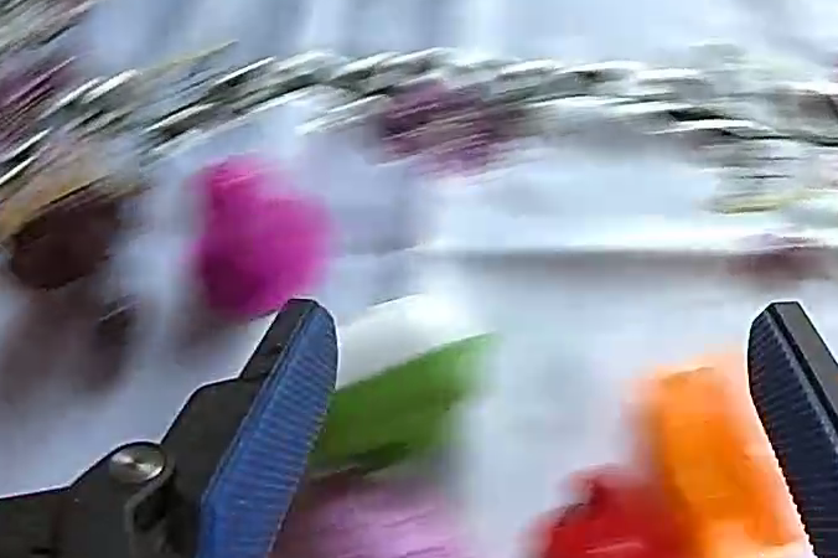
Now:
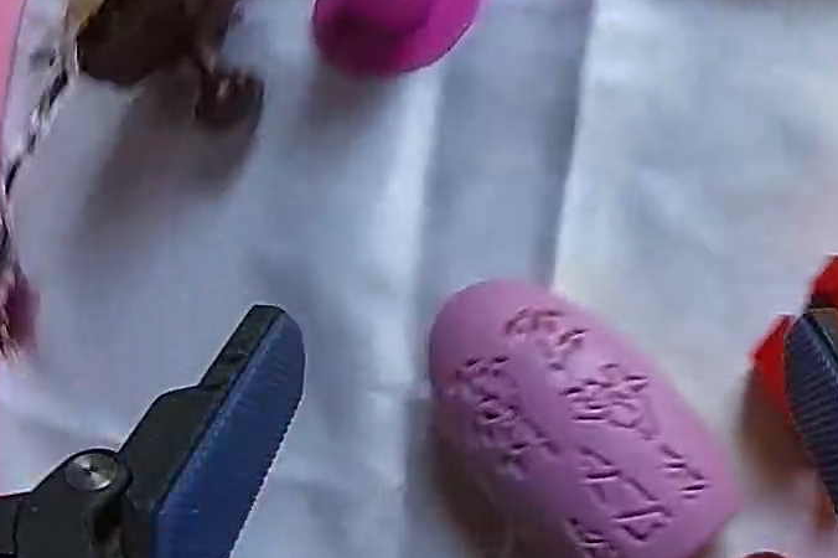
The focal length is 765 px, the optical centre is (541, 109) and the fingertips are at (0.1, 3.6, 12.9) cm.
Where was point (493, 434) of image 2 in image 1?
out of view
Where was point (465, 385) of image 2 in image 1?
[325, 549]
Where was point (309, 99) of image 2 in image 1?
[179, 330]
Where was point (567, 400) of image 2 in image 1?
out of view
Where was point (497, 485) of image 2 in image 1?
out of view
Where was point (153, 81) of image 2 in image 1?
[42, 291]
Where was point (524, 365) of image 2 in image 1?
[372, 533]
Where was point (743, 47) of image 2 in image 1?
[529, 312]
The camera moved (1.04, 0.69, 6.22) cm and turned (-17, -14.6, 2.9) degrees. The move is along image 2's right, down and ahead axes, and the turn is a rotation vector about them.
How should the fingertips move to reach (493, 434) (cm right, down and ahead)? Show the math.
In image 1: out of view, so can't triangulate
Depth: about 13.7 cm
Right of the camera: about -0.9 cm
Down from the camera: about 6.2 cm
From the fingertips = (right, down, depth) - fingertips = (-0.9, 6.2, 13.7) - (0.1, 3.6, 12.9) = (-1.0, 2.6, 0.8) cm
Between the fingers? no
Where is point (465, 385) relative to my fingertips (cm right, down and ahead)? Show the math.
In image 1: (325, 549)
Lens distortion: too large to triangulate
Depth: about 14.5 cm
Right of the camera: about -1.5 cm
Down from the camera: about 5.5 cm
From the fingertips = (right, down, depth) - fingertips = (-1.5, 5.5, 14.5) - (0.1, 3.6, 12.9) = (-1.6, 1.9, 1.6) cm
Between the fingers? no
